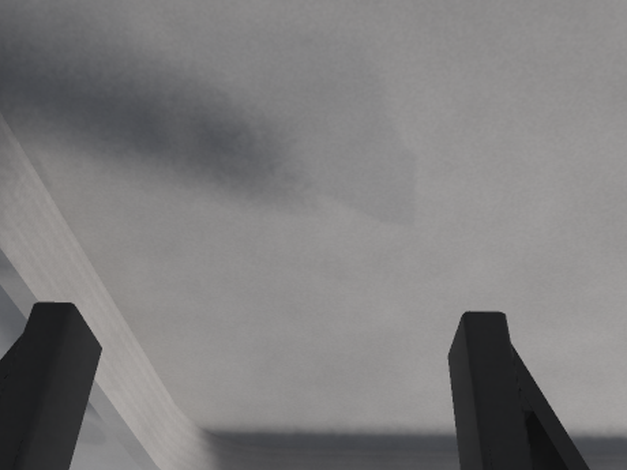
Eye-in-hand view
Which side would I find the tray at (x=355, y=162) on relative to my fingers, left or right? right
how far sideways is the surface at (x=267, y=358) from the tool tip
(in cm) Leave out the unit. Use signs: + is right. -0.7
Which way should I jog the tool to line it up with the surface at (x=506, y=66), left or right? right
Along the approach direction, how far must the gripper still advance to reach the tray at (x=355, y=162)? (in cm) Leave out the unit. 3.3
